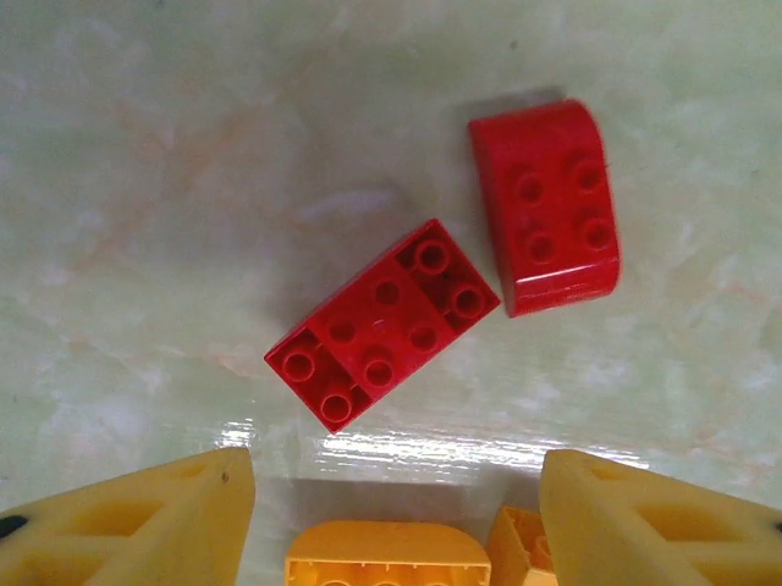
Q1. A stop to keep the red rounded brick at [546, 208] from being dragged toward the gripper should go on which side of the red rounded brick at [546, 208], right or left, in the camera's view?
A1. Left

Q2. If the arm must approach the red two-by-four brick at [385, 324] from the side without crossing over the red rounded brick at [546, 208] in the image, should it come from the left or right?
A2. Left

